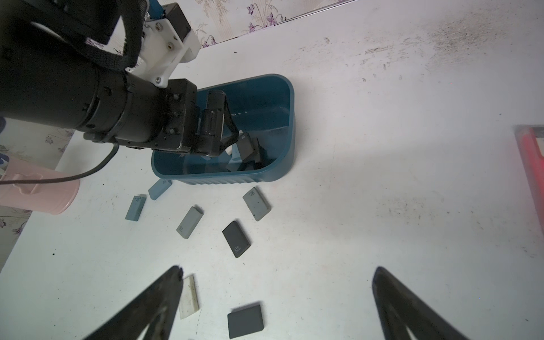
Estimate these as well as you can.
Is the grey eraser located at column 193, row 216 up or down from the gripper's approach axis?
down

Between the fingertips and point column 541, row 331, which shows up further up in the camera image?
the fingertips

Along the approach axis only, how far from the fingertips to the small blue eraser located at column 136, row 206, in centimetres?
23.8 cm

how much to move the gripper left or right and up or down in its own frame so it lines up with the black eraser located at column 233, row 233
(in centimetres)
left: 6.3 cm, down: 12.2 cm

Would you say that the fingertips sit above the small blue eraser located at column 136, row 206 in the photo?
no

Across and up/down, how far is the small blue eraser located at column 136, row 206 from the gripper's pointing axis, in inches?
left: 10.6 in, down: 5.5 in

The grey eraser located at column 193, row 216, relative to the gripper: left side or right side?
left

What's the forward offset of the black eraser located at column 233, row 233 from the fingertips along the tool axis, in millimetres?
155 mm

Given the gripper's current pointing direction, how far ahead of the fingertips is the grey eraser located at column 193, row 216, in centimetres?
19.2 cm

